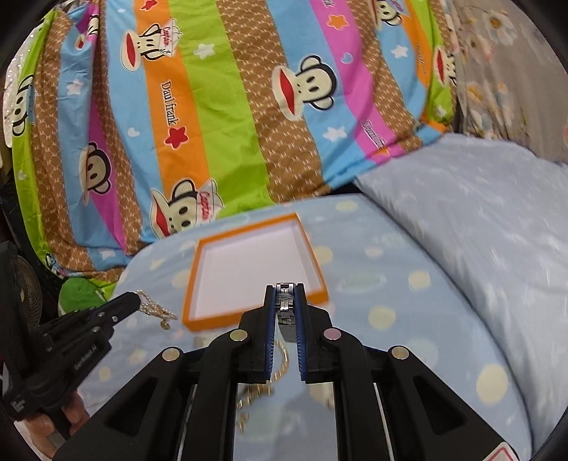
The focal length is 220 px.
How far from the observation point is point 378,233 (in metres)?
0.380

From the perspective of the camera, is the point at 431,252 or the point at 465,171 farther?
the point at 465,171

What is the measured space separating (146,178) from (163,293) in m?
0.327

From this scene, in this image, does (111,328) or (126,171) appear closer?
(111,328)

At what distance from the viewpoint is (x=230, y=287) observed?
13.89 inches

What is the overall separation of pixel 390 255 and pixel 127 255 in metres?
0.715

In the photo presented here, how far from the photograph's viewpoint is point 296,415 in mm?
175

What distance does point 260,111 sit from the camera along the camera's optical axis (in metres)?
0.519

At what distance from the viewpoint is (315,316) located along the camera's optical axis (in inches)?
3.61

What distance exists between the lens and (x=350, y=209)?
1.530 feet

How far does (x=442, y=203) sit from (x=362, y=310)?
10.76 inches

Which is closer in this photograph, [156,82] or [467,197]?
[467,197]

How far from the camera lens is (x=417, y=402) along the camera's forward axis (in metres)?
0.042

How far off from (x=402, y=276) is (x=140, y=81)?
81.2 centimetres

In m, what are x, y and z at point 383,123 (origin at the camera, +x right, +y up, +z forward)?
(0.296, 0.350, 0.554)

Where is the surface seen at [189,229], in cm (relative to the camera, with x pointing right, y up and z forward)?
(-24.6, 2.2, 52.8)

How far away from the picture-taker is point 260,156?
54.4 cm

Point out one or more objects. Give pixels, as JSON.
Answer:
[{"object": "pearl strand", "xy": [156, 307]}, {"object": "silver metal link bracelet", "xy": [286, 301]}]
